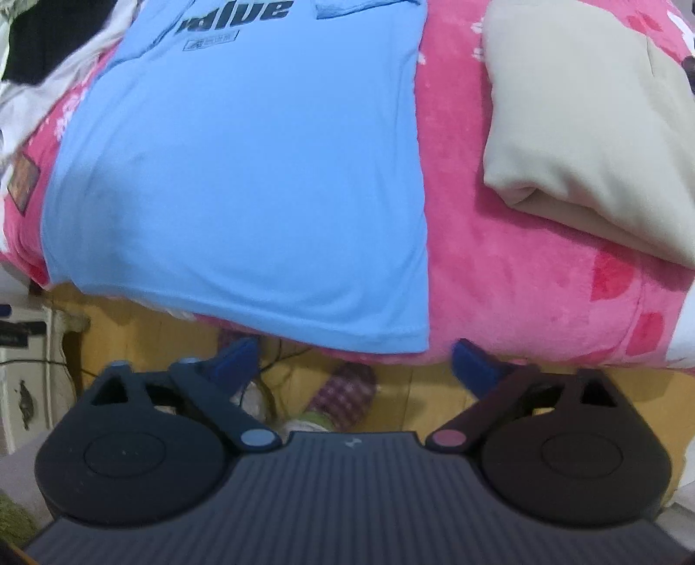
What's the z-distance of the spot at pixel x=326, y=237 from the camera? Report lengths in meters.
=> Around 0.210 m
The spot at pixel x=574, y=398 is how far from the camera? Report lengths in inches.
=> Around 2.5 in
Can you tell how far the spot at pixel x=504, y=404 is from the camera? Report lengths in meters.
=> Around 0.068 m
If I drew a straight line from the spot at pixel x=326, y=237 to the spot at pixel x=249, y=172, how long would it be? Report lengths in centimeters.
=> Around 8.4 cm
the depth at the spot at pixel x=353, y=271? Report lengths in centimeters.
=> Around 20.6 cm
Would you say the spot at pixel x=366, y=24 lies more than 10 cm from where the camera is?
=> Yes
